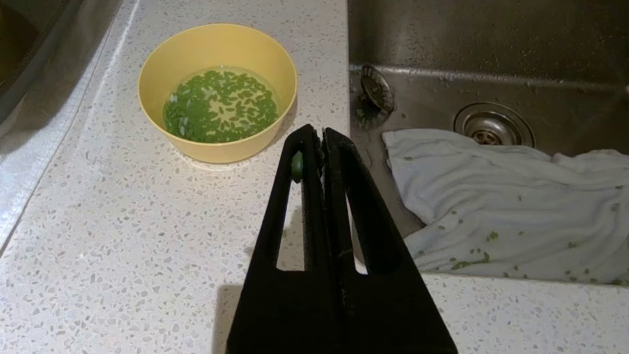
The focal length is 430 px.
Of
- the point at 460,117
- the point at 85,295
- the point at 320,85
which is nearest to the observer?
the point at 85,295

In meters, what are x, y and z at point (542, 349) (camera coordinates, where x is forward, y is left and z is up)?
(0.275, -0.138, -0.104)

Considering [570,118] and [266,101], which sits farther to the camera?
[570,118]

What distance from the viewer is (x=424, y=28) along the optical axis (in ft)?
1.70

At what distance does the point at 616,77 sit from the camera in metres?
0.57

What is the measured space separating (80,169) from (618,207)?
1.660 ft

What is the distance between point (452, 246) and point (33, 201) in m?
0.37

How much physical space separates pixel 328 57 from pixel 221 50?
0.10 metres

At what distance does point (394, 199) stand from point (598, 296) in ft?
0.72

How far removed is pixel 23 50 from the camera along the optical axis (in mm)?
241

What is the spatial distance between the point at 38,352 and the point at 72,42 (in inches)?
9.89

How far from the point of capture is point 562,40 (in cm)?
52.9

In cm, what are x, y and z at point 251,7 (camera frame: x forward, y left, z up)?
(38.8, 5.9, 15.8)

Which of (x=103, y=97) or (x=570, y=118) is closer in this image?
(x=103, y=97)

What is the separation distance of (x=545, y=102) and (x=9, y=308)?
0.60 meters

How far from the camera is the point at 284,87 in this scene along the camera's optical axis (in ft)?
1.02

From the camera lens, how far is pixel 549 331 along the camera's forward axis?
0.925 feet

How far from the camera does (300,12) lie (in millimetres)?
391

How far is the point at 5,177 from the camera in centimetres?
28.8

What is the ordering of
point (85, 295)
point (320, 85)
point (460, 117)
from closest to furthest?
point (85, 295) < point (320, 85) < point (460, 117)

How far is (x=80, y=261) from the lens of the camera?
0.27 meters

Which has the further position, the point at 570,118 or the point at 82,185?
the point at 570,118

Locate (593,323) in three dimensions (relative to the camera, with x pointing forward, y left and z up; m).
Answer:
(0.286, -0.174, -0.092)
